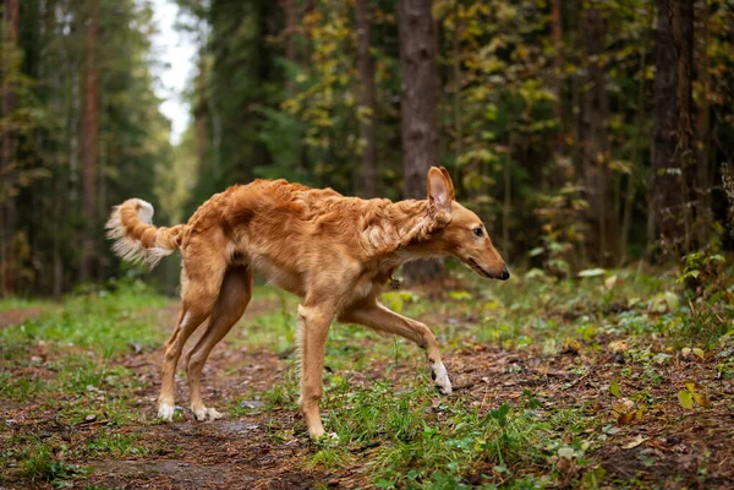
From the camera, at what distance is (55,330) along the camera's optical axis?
10.2m

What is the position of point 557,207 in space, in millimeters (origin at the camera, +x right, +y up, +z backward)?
(3161, 620, -11625)

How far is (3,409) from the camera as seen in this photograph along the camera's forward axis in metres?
5.98

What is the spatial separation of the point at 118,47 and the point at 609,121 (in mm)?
23326

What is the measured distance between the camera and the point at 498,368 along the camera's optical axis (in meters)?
6.36

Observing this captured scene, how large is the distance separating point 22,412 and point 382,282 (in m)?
3.24

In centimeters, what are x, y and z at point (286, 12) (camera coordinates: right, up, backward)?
(-254, 734, -2216)

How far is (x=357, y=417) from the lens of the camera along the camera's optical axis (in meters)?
5.10

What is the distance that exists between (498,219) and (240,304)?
1282cm

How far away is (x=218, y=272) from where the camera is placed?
6.22 metres

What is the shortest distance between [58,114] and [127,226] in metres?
22.7

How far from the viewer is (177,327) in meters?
6.41

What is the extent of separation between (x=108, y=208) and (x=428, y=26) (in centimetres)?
2568

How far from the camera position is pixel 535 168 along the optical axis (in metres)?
20.1

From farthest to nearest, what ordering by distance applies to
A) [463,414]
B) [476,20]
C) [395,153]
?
[395,153] → [476,20] → [463,414]

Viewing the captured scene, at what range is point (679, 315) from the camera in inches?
264

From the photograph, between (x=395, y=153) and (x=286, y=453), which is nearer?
(x=286, y=453)

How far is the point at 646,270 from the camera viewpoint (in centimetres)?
1009

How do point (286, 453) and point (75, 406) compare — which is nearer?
point (286, 453)

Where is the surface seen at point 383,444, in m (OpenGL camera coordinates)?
(0.11, -1.30, -4.59)

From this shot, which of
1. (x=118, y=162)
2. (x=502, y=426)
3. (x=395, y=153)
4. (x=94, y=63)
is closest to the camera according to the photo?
(x=502, y=426)

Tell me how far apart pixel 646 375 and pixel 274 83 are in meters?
20.0

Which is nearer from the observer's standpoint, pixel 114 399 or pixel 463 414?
pixel 463 414
